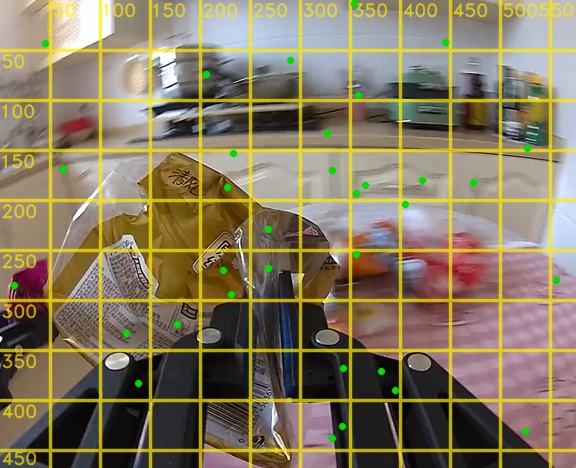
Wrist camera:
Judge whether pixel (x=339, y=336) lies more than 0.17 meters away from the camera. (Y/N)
N
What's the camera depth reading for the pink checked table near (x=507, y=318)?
0.248 meters
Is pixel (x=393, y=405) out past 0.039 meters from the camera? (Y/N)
Y
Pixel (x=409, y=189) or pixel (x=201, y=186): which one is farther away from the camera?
pixel (x=409, y=189)
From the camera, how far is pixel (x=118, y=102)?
1.440 meters
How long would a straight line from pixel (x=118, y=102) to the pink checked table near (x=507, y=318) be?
1.939 meters
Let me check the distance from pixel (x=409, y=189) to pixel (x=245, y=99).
0.628 meters
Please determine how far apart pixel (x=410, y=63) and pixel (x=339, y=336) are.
1.390 meters
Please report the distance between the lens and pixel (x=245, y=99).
0.950 meters
